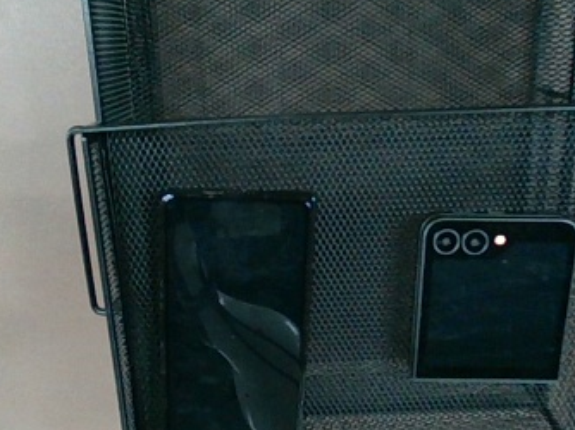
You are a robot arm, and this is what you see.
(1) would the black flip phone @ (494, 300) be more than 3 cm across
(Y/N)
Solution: Y.
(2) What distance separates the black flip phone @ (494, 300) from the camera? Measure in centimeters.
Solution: 31.0
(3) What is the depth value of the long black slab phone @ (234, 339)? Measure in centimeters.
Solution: 32.3
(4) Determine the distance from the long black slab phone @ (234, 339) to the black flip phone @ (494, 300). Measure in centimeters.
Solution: 12.4
